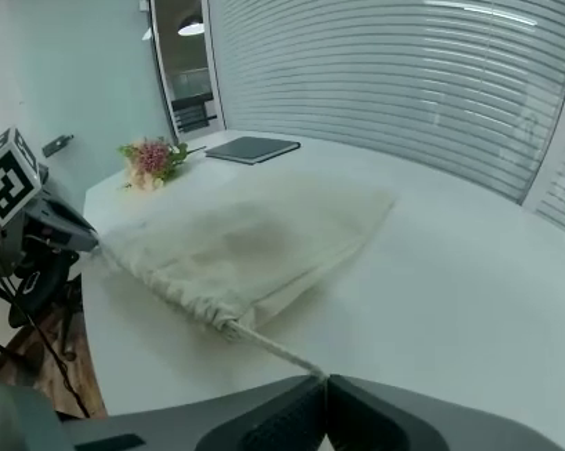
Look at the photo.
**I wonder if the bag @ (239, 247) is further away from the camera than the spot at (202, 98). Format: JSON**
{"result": false}

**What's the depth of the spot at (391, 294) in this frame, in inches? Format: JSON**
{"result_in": 6.0}

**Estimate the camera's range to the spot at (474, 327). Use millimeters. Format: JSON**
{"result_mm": 110}

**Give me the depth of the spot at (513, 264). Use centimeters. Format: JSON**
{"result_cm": 15.2}

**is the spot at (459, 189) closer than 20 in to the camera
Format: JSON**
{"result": true}

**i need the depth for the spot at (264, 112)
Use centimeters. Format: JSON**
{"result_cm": 74.6}

